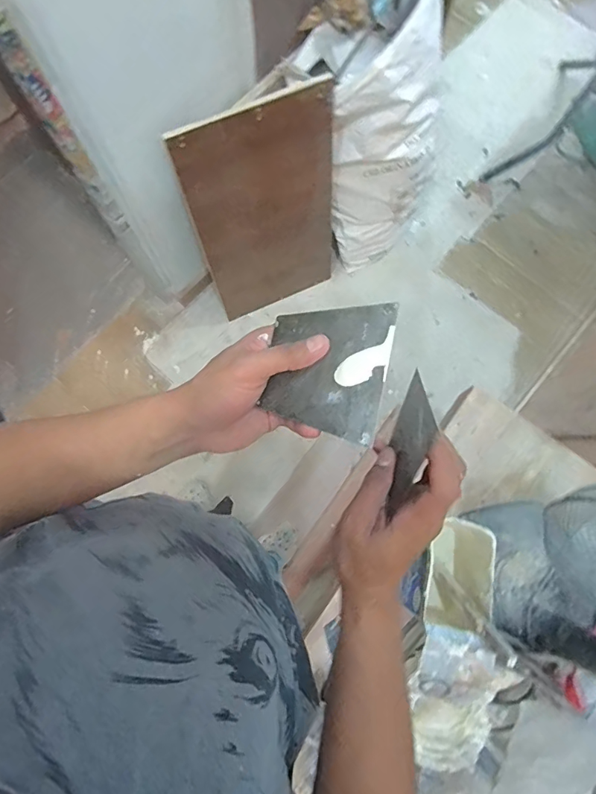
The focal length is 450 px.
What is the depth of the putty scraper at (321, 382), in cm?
34.8
